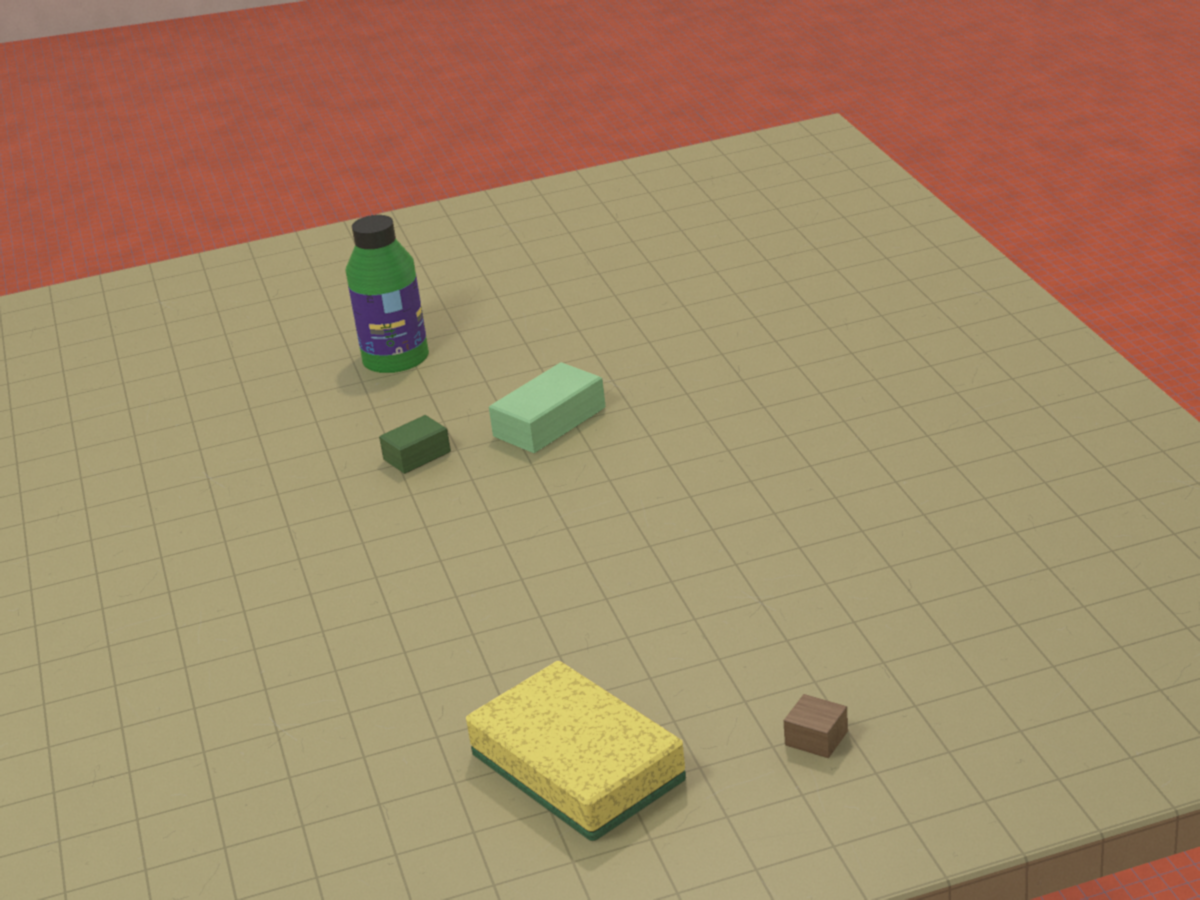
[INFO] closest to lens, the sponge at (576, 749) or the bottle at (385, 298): the sponge
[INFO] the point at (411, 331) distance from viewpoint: 1.4 meters
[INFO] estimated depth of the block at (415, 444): 1.3 meters
